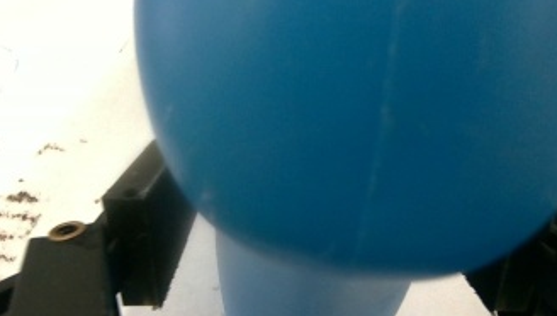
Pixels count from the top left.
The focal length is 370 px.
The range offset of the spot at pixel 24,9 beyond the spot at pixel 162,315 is 13.5 centimetres.
